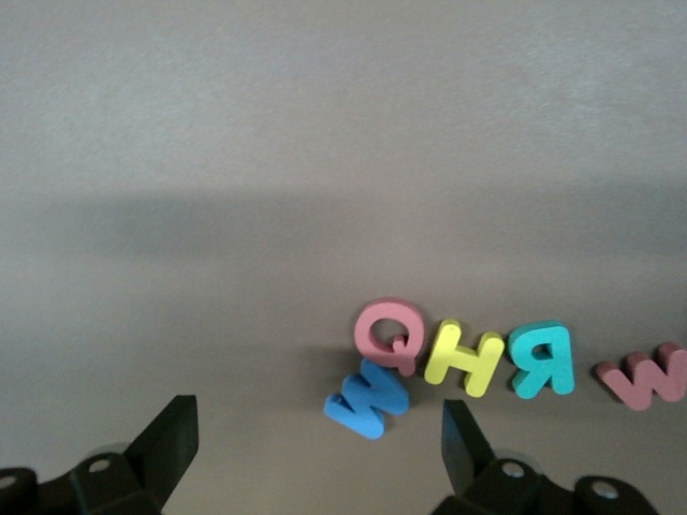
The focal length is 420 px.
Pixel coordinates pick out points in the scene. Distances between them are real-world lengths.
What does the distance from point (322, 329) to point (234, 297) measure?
0.152 ft

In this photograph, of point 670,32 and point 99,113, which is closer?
point 670,32

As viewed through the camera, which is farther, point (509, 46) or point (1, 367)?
point (1, 367)

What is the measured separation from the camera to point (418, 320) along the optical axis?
0.189 m

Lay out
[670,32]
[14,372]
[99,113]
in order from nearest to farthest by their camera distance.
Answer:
1. [670,32]
2. [99,113]
3. [14,372]

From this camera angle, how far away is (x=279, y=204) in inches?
7.54

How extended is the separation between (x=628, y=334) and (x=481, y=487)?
0.130 metres

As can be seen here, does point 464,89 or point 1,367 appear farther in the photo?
point 1,367

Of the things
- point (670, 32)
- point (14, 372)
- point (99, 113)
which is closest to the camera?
point (670, 32)

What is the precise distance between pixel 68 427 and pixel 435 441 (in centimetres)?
21.1

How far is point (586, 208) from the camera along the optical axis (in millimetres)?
174

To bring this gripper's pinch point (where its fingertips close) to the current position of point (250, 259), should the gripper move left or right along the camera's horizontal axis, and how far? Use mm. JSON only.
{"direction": "left", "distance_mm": 36}

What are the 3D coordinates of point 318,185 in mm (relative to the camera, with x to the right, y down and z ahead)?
(-13, -35, 187)

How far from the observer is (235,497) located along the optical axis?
0.238m

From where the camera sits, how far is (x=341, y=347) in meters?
0.205

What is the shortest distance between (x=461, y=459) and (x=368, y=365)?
0.079 meters

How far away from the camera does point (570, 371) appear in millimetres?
184

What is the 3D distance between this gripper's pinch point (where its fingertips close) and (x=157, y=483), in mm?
63

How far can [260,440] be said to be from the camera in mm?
225

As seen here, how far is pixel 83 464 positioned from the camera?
0.104 m

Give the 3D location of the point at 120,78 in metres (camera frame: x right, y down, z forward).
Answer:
(-0.102, -0.083, 0.187)

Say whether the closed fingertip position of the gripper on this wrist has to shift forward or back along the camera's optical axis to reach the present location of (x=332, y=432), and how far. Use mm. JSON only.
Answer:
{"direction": "forward", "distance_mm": 54}

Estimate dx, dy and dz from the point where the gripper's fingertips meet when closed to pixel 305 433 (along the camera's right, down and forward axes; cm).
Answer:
(-1.2, 2.9, 5.6)

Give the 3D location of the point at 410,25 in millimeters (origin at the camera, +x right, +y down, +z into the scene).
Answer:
(26, -95, 166)

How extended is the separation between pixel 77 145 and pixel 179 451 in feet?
0.501

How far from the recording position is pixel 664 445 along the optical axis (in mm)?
196

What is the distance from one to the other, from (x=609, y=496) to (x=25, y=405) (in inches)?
11.43
